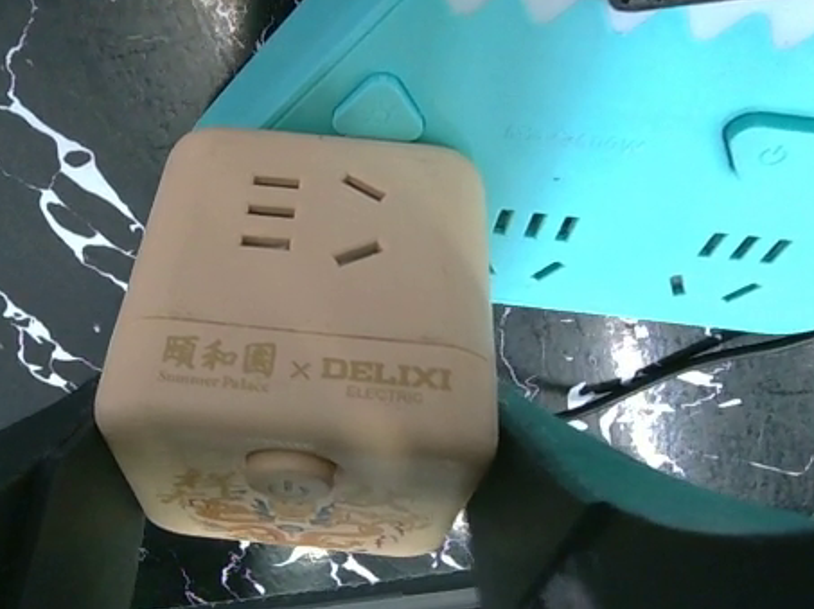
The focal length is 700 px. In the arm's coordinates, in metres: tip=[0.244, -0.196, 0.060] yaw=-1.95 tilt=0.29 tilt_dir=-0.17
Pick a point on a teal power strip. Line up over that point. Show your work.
Teal power strip: at (672, 157)
Spot straight below the gripper: (309, 361)
Error right in the image: about 0.065 m
Error up in the image: about 0.047 m
Image right, in the arm's axes = (cos(yaw), sin(yaw)) = (cos(-1.95), sin(-1.95)) = (-0.370, -0.929)
Image up, in the arm's axes = (-sin(yaw), cos(yaw)) = (0.929, -0.370)
Move = error right * image right + error up * image up = 0.065 * (-0.370, -0.929) + 0.047 * (0.929, -0.370) = (0.020, -0.078) m
New position = tip + move = (0.244, -0.196) + (0.020, -0.078) = (0.264, -0.274) m
Distance to move = sqrt(0.020^2 + (-0.078)^2) = 0.081 m
Lined up before moving (within 0.02 m)? 0.081 >= 0.02, so no
